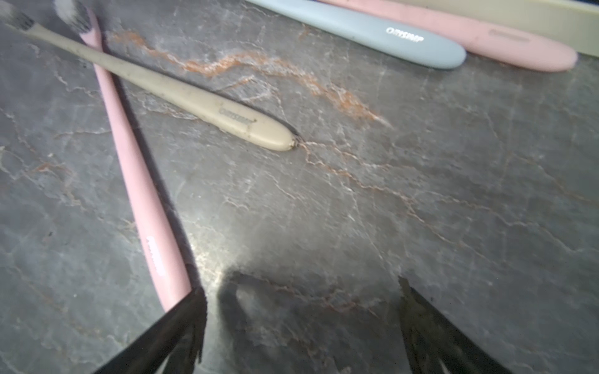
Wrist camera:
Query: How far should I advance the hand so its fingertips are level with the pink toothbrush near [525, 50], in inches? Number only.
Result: 2.2
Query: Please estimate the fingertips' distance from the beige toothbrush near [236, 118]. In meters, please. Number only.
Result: 0.090
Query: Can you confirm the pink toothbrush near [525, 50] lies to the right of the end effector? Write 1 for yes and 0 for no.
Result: 1
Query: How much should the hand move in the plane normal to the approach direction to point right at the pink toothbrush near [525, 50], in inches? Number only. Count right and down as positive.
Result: [4.2, -3.8]
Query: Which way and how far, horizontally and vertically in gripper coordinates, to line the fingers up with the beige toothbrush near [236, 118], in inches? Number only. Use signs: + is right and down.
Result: [-1.4, -2.6]
